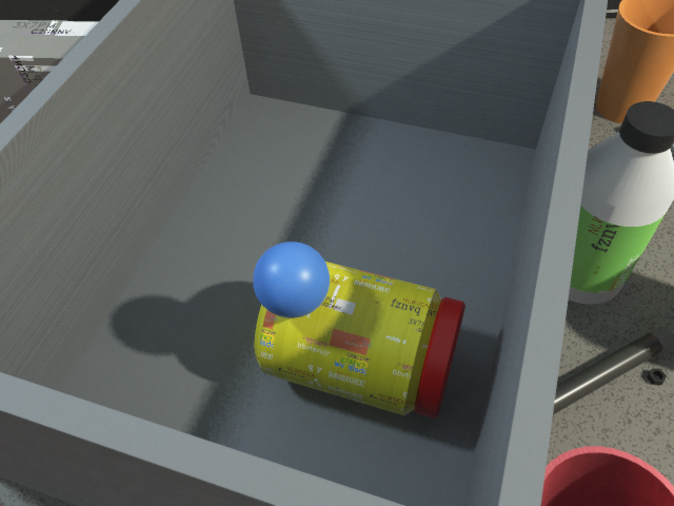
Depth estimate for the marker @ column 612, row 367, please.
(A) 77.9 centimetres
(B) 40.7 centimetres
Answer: B
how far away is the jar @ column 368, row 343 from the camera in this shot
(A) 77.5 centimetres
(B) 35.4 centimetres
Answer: B
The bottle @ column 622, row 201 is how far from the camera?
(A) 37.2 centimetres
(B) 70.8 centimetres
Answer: A
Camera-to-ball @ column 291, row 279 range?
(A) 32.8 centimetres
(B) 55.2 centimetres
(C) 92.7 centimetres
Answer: A
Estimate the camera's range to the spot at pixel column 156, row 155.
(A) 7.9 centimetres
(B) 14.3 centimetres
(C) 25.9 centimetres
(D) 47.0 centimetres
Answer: D
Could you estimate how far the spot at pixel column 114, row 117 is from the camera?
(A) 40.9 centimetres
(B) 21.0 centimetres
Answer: A
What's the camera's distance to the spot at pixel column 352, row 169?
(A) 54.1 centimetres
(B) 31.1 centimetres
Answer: A
